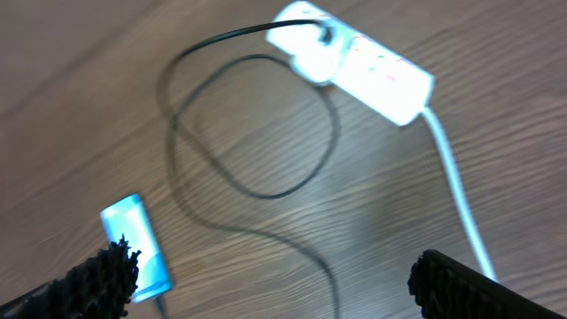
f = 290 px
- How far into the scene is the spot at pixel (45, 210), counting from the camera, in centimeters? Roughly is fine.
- 51 cm.
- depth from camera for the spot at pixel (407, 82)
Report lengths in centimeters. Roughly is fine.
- 32 cm.
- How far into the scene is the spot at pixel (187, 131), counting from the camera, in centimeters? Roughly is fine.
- 43 cm.
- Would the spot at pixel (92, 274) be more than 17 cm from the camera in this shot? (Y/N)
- N.
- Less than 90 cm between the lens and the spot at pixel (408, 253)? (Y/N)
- Y.
